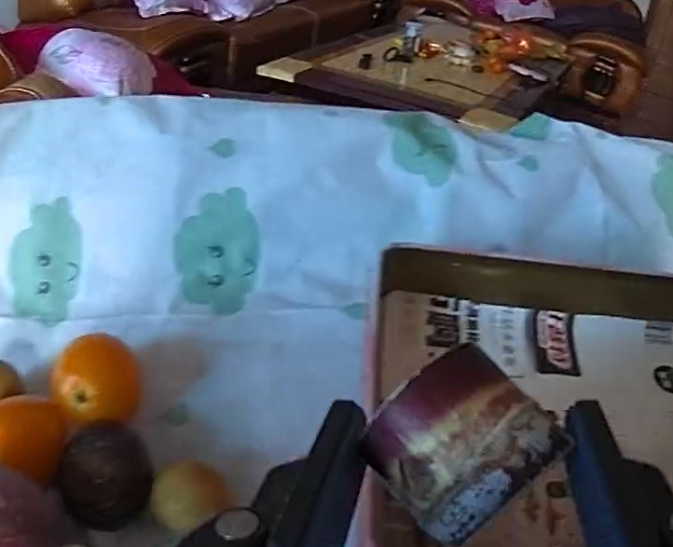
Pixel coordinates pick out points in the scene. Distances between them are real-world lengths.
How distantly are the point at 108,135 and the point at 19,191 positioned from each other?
0.191 ft

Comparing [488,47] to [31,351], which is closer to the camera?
[31,351]

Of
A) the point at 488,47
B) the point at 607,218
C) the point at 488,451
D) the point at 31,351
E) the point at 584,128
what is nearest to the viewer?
the point at 488,451

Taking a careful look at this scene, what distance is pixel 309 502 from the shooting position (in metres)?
0.084

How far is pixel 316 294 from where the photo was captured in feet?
0.924

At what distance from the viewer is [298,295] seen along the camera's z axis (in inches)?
11.05

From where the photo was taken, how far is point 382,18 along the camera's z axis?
3334 mm

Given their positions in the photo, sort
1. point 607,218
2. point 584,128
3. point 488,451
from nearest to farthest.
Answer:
point 488,451 < point 607,218 < point 584,128

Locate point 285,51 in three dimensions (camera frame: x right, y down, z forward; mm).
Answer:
(-266, -1005, 2482)

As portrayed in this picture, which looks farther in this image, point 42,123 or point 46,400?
point 42,123

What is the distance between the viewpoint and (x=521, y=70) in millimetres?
1905

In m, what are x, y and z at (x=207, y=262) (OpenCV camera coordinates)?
(-0.065, -0.005, 0.280)

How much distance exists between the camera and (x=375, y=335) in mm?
193

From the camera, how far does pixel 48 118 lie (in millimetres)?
287

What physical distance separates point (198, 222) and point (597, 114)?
3228 mm

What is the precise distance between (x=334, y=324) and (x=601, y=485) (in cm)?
19.3

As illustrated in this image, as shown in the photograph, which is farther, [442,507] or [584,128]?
[584,128]

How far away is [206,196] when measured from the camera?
28.4 centimetres

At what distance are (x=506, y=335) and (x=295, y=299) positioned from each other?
0.103 meters

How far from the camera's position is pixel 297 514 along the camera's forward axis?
3.21 inches

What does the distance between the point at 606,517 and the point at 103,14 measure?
2418 mm

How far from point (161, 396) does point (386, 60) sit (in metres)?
1.755

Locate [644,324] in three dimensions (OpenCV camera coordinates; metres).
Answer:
(0.157, 0.027, 0.261)
